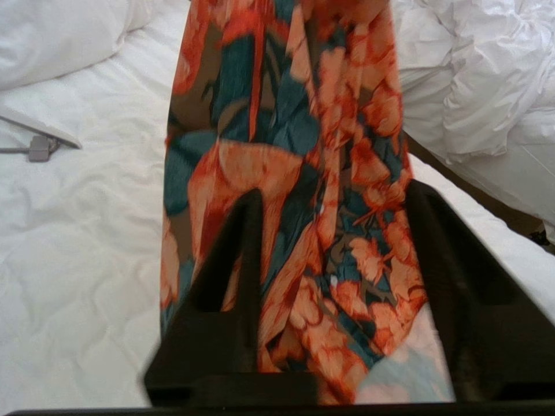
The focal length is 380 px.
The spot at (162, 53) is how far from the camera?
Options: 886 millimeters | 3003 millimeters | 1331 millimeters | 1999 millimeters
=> 886 millimeters
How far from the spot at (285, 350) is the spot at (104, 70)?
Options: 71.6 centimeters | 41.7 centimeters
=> 71.6 centimeters
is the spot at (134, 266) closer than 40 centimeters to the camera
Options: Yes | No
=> No
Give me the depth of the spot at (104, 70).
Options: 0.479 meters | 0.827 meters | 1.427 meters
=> 0.827 meters
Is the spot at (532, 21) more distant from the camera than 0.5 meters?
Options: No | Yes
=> Yes
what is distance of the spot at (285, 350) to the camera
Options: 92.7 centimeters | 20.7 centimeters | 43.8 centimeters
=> 43.8 centimeters
